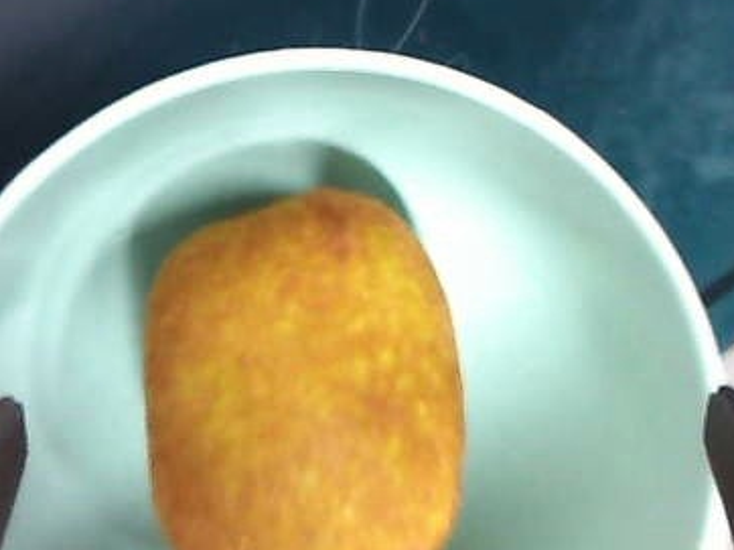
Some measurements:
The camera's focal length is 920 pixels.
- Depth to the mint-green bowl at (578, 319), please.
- 6.7 in.
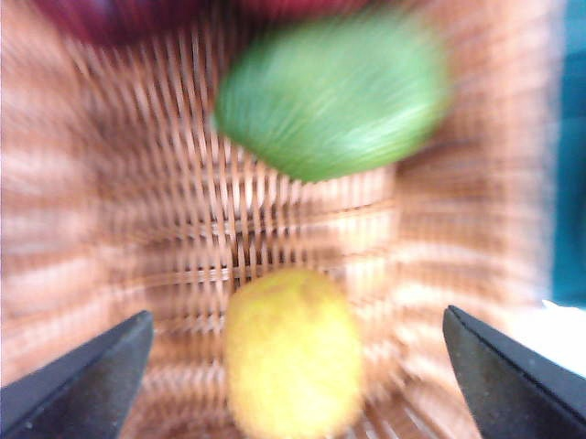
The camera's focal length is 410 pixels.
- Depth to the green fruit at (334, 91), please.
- 6.0 in.
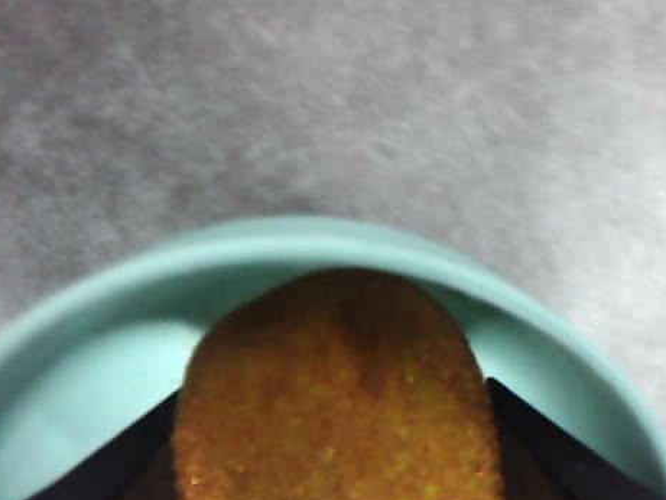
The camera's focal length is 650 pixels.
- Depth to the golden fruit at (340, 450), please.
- 3.6 in.
